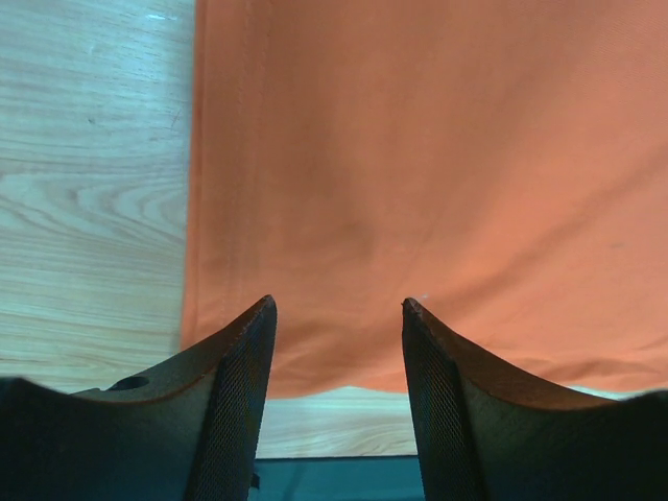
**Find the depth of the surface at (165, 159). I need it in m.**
About 0.131 m from the camera.

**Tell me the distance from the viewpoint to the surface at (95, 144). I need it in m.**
Estimated at 0.124 m.

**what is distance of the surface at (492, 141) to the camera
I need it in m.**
0.148 m.

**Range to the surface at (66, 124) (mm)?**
That's 120 mm.

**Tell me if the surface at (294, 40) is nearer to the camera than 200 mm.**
Yes

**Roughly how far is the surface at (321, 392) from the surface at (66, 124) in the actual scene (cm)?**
My estimate is 16.9 cm.

